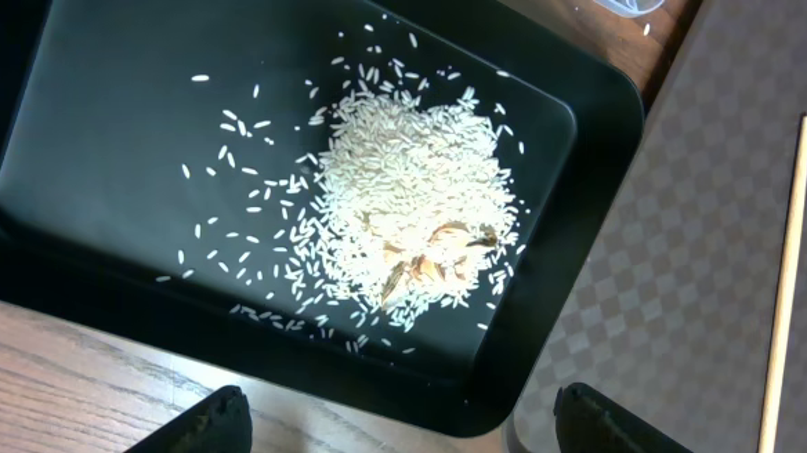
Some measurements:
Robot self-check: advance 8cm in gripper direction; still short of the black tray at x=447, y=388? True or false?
True
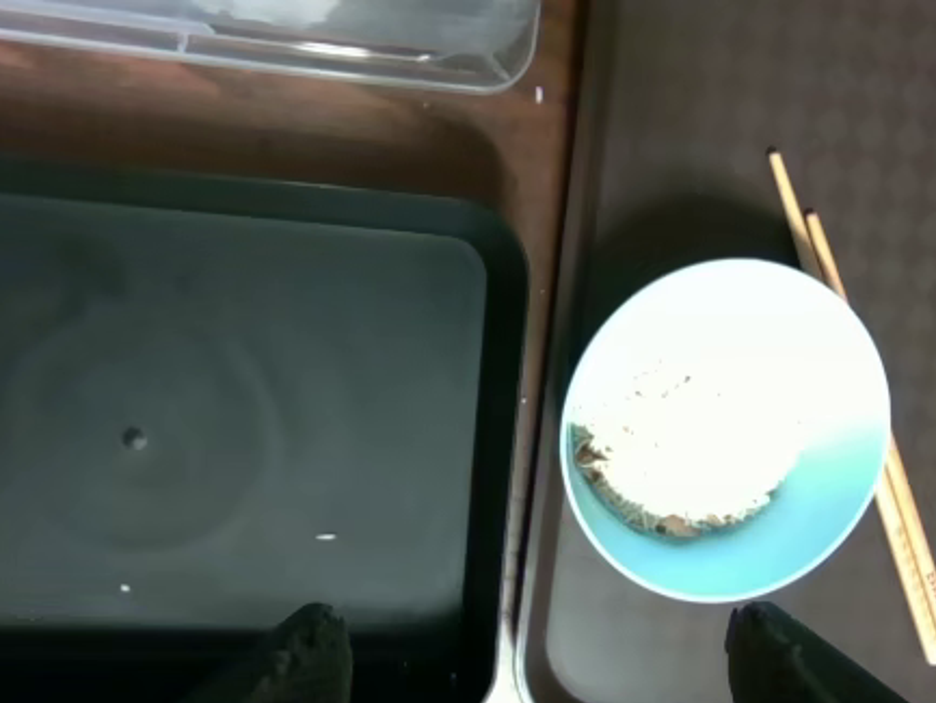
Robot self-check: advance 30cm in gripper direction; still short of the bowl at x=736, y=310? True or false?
False
